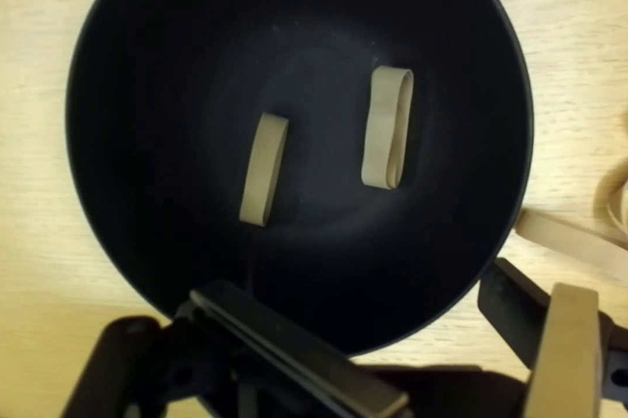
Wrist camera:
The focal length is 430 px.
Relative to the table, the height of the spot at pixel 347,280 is 26 millimetres.
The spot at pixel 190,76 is 19 millimetres above the table.
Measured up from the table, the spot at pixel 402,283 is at 39 millimetres.
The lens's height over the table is 218 millimetres.
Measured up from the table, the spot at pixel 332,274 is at 22 millimetres.
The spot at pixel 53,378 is 0 millimetres above the table.
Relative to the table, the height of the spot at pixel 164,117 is 25 millimetres.
